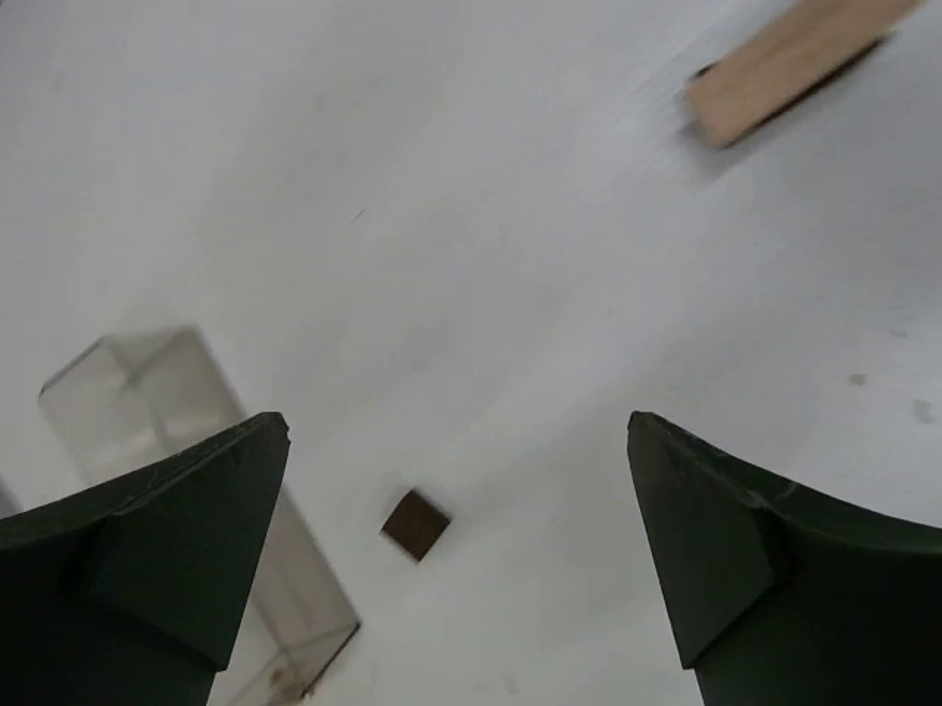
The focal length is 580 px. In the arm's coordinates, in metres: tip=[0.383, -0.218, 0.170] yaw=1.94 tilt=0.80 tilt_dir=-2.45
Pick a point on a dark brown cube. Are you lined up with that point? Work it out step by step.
Dark brown cube: pixel (417, 522)
Where the gripper would land, going straight down: (558, 353)
Gap right in the image ≈ -0.079 m
Gap up in the image ≈ -0.098 m
Image right, in the arm's axes = (cos(yaw), sin(yaw)) = (cos(1.94), sin(1.94)) = (-0.361, 0.933)
Image up, in the arm's axes = (-sin(yaw), cos(yaw)) = (-0.933, -0.361)
Move = gap right × image right + gap up × image up = -0.079 × (-0.361, 0.933) + (-0.098) × (-0.933, -0.361) = (0.120, -0.038) m
Target = tip + move = (0.383, -0.218) + (0.120, -0.038) = (0.503, -0.256) m
Distance to move = √(0.120² + (-0.038)²) = 0.126 m
Lined up (within 0.02 m)? 0.126 ≥ 0.02, so no
